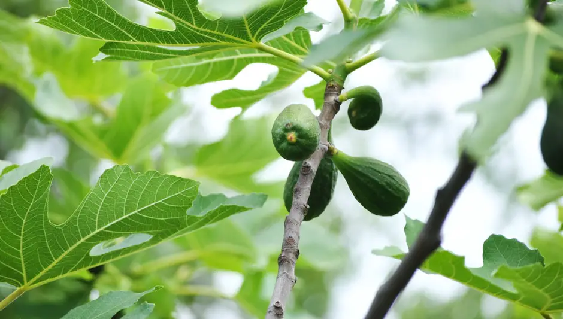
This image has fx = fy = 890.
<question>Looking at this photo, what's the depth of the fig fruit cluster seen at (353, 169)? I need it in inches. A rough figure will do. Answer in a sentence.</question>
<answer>The depth is 22 in.</answer>
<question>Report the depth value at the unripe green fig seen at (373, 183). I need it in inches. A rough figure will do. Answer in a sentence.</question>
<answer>It's about 21 in away.</answer>
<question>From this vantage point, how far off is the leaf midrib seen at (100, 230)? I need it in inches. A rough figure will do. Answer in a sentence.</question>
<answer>It's 21 in away.</answer>
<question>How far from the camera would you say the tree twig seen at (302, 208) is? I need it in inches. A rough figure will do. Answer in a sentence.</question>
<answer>Its depth is about 19 in.</answer>
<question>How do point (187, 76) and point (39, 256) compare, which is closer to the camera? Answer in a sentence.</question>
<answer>Point (39, 256) is nearer.</answer>
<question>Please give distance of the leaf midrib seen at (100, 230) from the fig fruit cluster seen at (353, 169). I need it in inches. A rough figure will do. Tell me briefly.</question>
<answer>Around 6 in, point to point.</answer>
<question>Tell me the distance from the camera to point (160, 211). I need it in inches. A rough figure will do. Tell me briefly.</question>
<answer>Approximately 21 in.</answer>
